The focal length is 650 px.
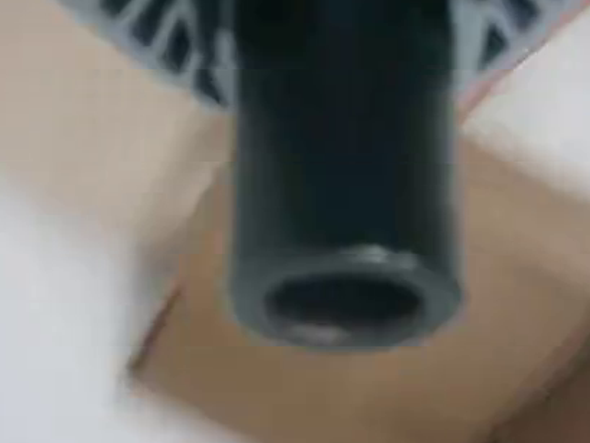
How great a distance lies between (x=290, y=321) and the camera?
117mm

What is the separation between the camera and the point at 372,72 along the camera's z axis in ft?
0.35

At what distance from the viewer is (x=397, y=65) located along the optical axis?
0.353 feet

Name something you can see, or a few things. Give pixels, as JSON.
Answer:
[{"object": "black sleeve", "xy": [344, 121]}]

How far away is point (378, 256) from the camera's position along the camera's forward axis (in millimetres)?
98
